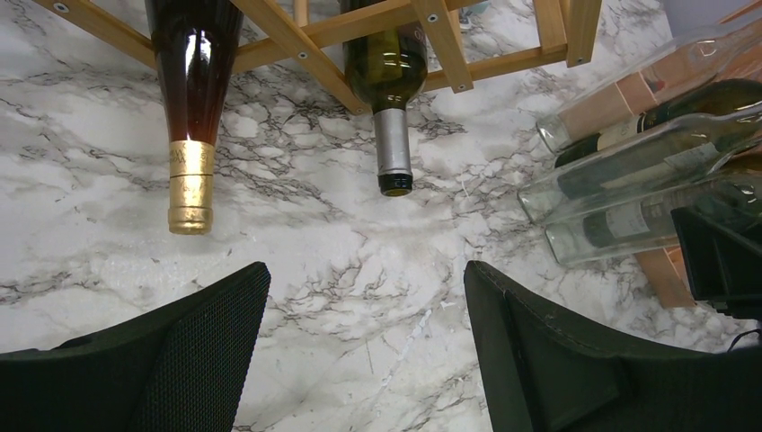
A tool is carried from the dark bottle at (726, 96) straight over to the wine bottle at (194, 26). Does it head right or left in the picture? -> Left.
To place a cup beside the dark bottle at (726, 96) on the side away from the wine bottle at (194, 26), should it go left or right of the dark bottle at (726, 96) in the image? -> Right.
